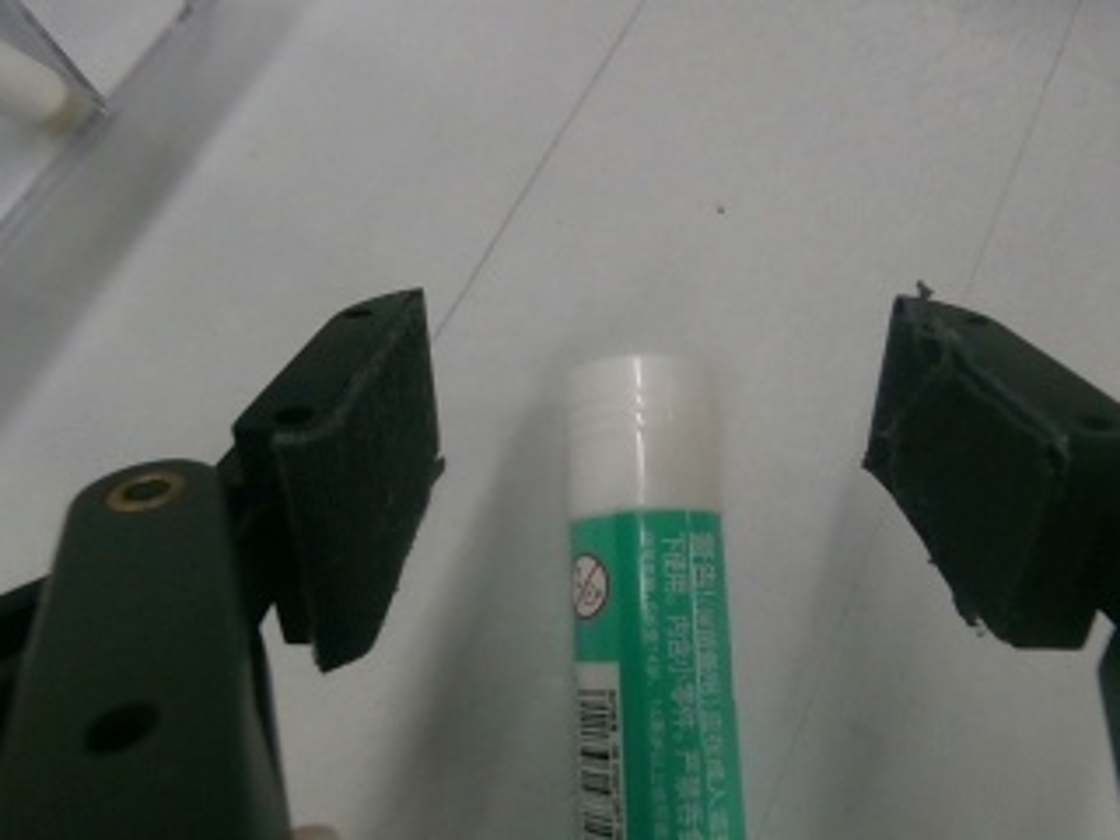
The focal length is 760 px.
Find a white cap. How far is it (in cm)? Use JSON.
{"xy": [645, 411], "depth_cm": 12.3}
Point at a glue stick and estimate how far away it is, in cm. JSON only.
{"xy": [652, 680], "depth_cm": 11.0}
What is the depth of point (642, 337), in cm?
15.0
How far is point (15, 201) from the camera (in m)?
0.148
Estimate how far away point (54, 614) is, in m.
0.060
